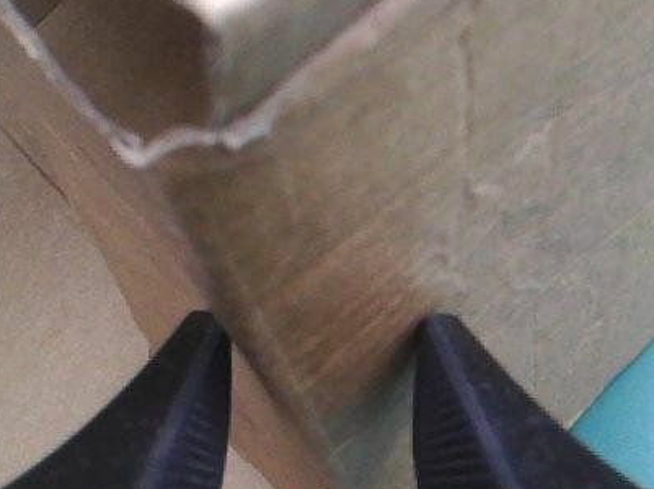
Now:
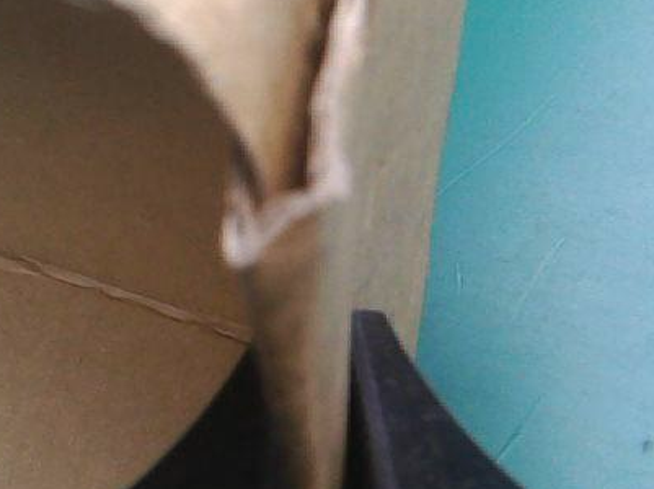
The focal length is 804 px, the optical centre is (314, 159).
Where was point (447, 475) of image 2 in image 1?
on the gripper
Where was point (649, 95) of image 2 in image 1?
out of view
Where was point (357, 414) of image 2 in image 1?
on the gripper
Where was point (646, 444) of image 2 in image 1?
out of view
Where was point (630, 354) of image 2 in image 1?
out of view
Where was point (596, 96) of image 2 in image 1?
out of view
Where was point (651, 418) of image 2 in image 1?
out of view
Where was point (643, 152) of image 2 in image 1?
out of view
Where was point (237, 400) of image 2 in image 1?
on the gripper
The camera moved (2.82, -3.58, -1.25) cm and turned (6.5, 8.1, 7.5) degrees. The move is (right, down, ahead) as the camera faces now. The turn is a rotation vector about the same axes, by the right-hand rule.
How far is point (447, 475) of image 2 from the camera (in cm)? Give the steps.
In image 1: it moves with the camera, so can't triangulate
Depth: about 7.7 cm
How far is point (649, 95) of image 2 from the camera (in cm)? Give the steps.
In image 1: out of view, so can't triangulate
Depth: about 29.3 cm
